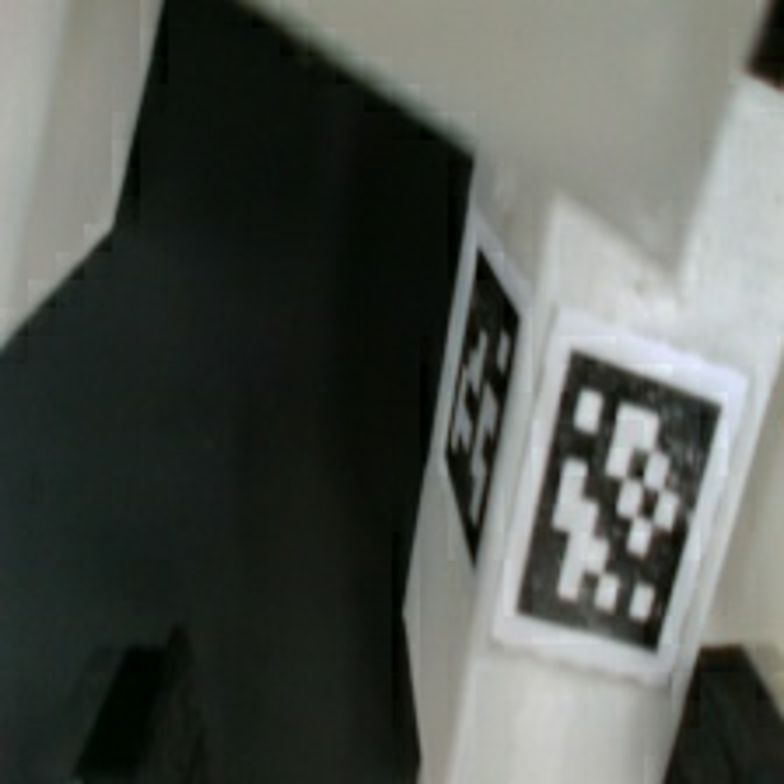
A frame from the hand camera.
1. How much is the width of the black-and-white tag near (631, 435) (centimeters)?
2.3 centimeters.
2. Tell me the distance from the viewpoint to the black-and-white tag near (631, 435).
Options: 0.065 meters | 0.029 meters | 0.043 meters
0.065 meters
